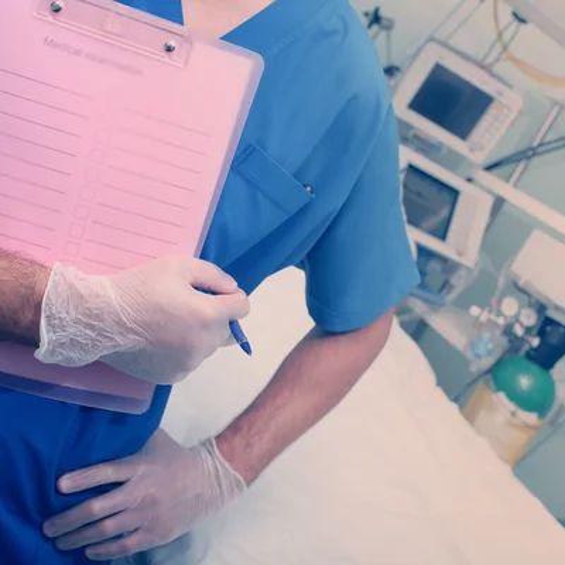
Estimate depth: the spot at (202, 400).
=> 102.8 centimetres
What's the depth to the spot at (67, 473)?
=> 78.2 centimetres
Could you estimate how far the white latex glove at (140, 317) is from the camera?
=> 73.4 centimetres
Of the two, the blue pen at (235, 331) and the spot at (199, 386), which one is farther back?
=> the spot at (199, 386)
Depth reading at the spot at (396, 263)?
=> 86.5 centimetres
